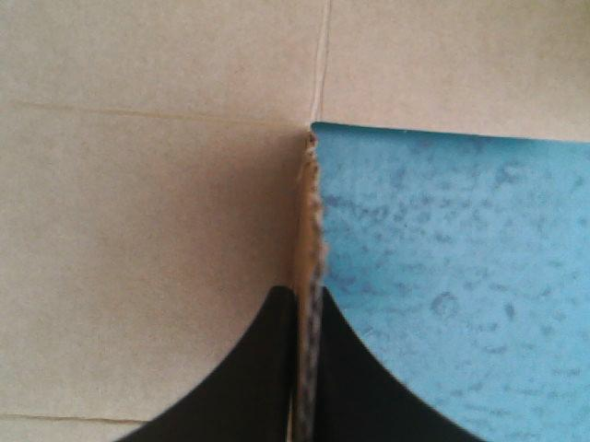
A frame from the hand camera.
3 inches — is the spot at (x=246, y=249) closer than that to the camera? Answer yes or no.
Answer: no
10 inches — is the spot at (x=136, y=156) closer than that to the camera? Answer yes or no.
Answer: yes
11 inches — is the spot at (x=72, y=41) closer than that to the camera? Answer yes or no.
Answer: yes
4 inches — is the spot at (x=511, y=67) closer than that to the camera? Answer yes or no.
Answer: no
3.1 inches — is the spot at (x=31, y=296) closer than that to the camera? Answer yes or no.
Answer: no
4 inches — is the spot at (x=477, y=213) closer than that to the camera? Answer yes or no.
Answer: no
